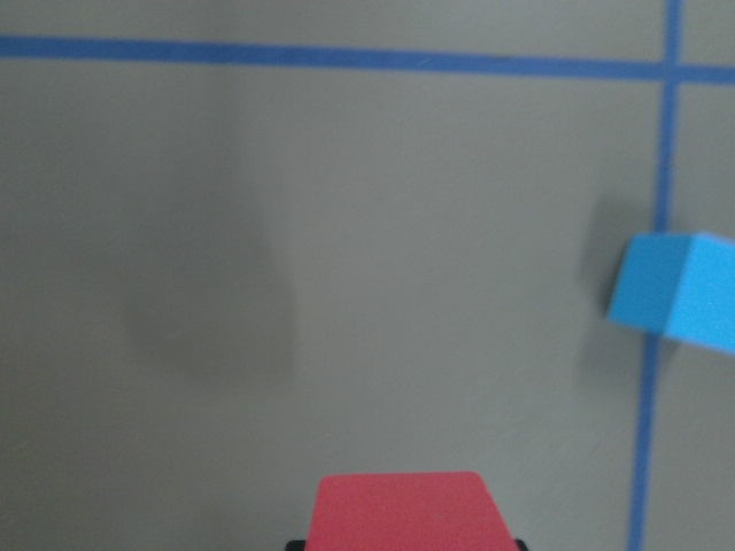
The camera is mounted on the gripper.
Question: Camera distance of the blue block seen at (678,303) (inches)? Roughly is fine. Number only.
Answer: 10

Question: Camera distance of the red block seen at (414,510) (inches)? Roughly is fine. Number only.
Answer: 6

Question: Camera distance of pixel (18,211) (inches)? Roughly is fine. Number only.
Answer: 10

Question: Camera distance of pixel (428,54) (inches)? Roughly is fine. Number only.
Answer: 11

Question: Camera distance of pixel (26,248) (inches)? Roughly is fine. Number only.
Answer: 10

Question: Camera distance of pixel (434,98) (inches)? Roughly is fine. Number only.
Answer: 11

